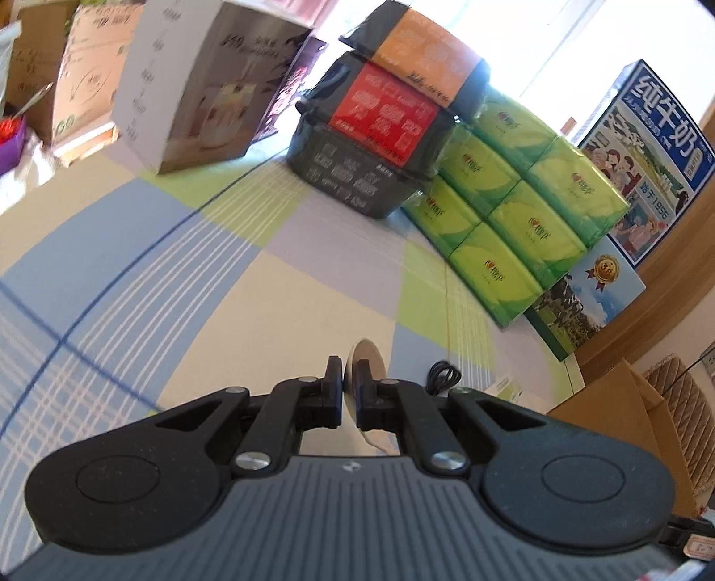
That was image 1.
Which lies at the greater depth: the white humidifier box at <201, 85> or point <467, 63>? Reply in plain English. Farther: point <467, 63>
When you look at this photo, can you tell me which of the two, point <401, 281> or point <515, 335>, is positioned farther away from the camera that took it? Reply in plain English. Point <515, 335> is the more distant one.
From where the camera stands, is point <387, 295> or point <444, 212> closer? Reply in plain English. Point <387, 295> is closer.
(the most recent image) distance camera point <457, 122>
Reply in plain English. 0.361 m from the camera.
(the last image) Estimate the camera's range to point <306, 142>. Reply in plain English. The depth is 0.374 m.
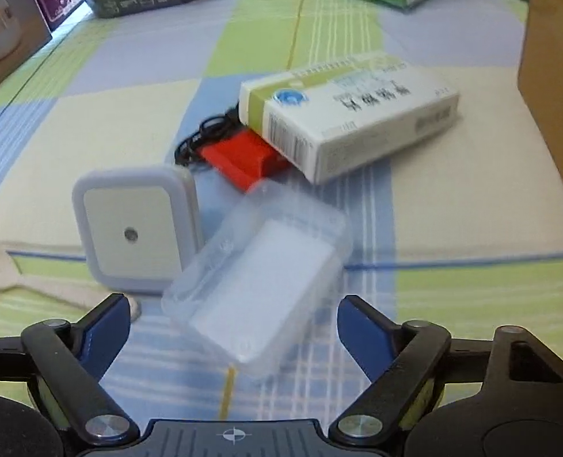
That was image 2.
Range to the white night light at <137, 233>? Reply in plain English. 0.202 m or so.
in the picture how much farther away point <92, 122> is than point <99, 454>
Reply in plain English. Something like 0.269 m.
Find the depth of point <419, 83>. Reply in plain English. Point <419, 83> sits about 0.247 m away.
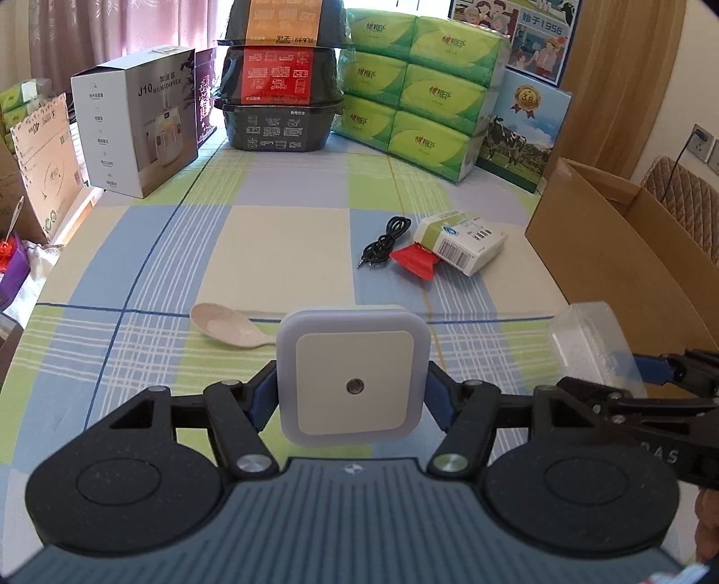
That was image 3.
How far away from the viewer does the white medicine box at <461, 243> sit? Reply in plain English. That's 0.306 m.
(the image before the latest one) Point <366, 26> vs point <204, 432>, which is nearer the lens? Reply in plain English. It's point <204, 432>.
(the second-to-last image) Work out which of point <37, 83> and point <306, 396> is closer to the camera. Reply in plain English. Point <306, 396>.
